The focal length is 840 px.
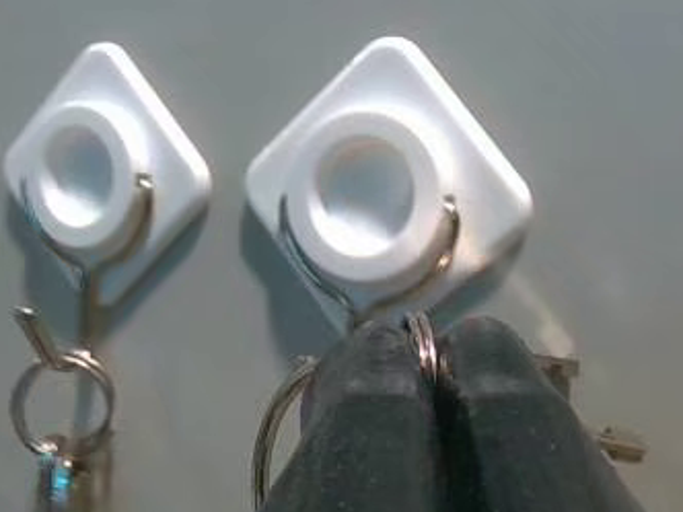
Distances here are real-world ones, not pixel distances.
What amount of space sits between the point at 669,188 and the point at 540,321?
0.095ft

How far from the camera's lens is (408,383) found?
8.0 cm

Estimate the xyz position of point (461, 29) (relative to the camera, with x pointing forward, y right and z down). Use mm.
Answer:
(142, 20, -37)

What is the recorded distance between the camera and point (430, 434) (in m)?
0.074

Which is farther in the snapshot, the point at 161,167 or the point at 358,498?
the point at 161,167

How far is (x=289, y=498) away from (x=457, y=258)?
80 mm

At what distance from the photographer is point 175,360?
0.562 ft

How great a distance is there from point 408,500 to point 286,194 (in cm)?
8.9

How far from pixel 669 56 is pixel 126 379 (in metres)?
0.120

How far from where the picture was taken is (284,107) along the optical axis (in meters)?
0.158

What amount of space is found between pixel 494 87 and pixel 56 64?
0.098 meters

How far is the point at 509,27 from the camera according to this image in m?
0.138

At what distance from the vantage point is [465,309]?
14.4 centimetres

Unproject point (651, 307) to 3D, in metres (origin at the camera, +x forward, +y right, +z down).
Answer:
(0.131, 0.048, 0.008)

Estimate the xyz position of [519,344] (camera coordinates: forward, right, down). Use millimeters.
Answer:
(95, 20, 10)

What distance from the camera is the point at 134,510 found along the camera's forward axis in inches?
6.98

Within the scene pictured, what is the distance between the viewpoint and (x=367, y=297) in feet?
0.480

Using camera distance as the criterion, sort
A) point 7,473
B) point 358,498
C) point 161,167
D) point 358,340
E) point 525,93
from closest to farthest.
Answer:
point 358,498
point 358,340
point 525,93
point 161,167
point 7,473

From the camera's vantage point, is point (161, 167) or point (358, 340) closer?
point (358, 340)

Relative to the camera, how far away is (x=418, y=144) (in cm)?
13.7

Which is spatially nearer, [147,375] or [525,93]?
[525,93]

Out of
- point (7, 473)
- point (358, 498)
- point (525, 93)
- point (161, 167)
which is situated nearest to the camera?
point (358, 498)
